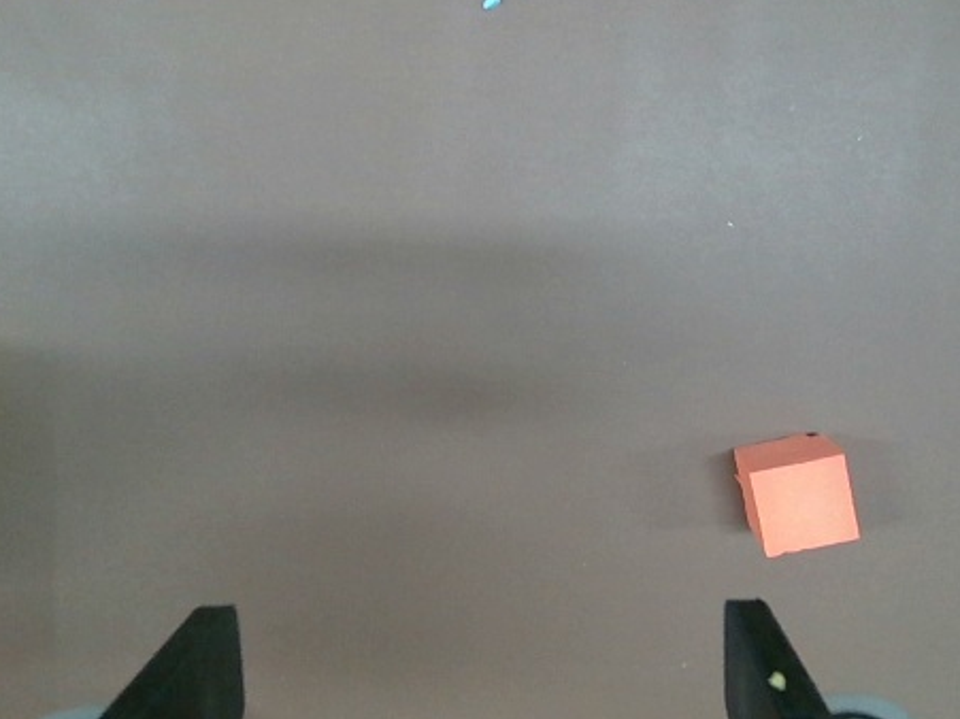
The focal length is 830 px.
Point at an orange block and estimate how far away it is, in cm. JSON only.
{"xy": [797, 494], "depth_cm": 52.8}
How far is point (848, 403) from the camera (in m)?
0.577
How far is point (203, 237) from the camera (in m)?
0.592
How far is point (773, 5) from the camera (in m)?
0.543
